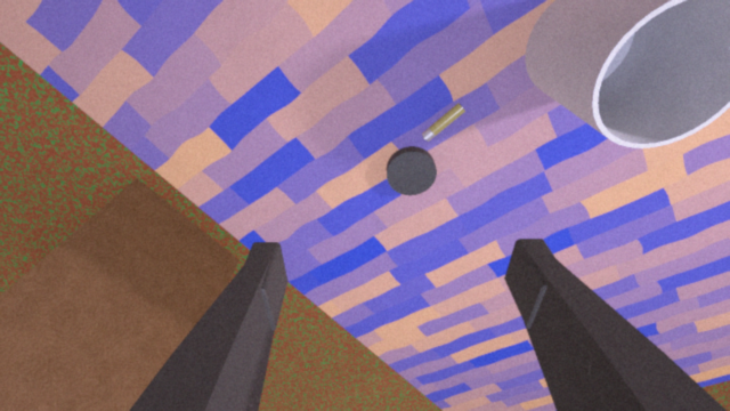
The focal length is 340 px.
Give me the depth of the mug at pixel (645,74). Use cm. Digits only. 26.5
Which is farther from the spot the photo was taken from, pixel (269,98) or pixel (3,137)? pixel (3,137)
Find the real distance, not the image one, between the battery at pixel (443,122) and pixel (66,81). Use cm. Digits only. 35.5
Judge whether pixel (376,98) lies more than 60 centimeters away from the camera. No
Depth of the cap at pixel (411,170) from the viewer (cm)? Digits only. 34.6
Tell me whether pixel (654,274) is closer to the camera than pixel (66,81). No
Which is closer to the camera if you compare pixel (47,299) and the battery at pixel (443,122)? battery at pixel (443,122)
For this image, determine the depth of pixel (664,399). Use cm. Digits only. 6.7
